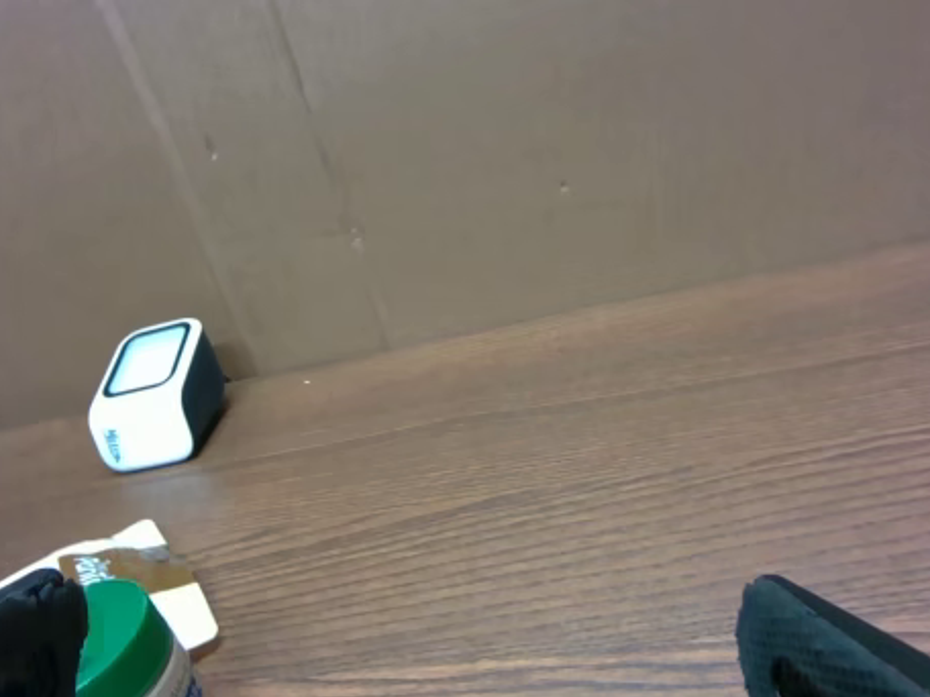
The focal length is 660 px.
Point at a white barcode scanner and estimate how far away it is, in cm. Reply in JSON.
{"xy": [156, 406], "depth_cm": 54.7}
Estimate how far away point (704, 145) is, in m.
0.538
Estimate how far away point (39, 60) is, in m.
0.583
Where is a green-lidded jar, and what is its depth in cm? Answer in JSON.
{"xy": [137, 689], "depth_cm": 25.3}
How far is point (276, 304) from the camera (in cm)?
66.2
